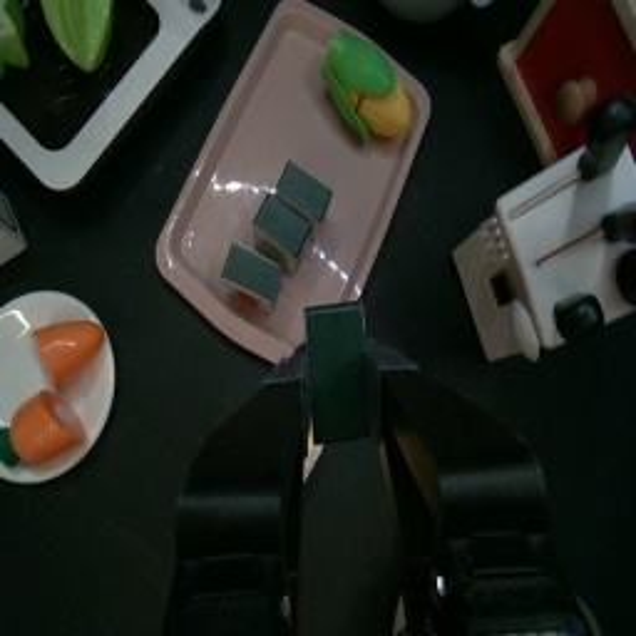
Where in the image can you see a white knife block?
560,249
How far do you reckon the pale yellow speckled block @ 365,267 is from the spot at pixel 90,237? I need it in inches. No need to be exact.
no pale yellow speckled block in view
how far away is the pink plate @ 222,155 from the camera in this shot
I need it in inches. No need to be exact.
13
